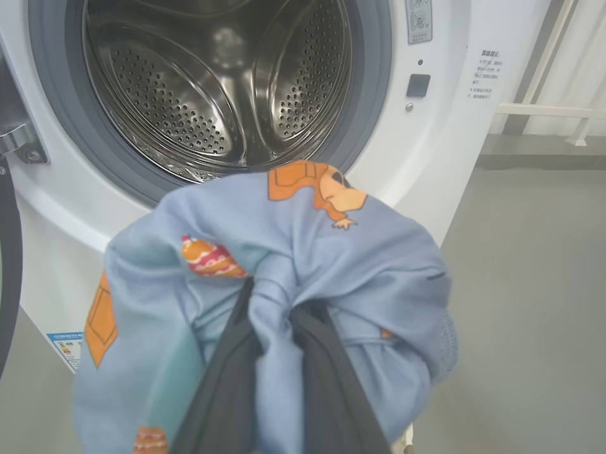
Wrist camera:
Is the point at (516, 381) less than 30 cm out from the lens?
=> Nope
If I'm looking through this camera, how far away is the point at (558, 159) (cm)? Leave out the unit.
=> 124.4
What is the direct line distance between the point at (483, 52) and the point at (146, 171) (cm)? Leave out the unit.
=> 35.3
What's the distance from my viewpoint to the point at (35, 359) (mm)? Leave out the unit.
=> 488
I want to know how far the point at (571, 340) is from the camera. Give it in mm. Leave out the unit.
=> 602
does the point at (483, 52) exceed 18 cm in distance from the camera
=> Yep
